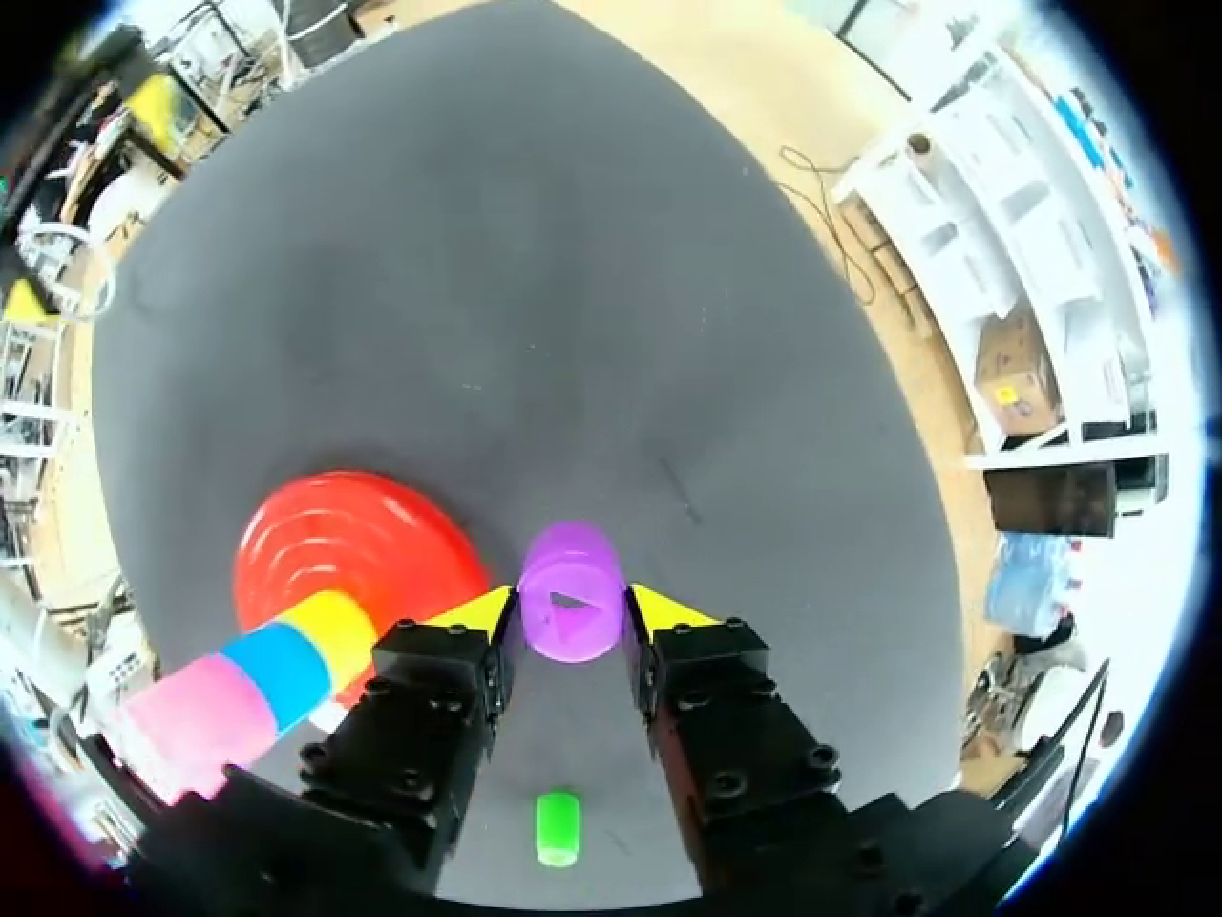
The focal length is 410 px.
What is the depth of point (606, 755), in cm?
20.6
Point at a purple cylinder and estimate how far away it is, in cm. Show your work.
Pixel: (569, 591)
Opposite edges: (518, 593), (625, 593)
Span in the image = 625 − 518 = 107 px
True span ≈ 3.0 cm
Depth = focal length × true span / span in the image = 410 × 3.0 / 107 = 11.5 cm
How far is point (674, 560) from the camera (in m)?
0.215
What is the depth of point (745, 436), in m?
0.221
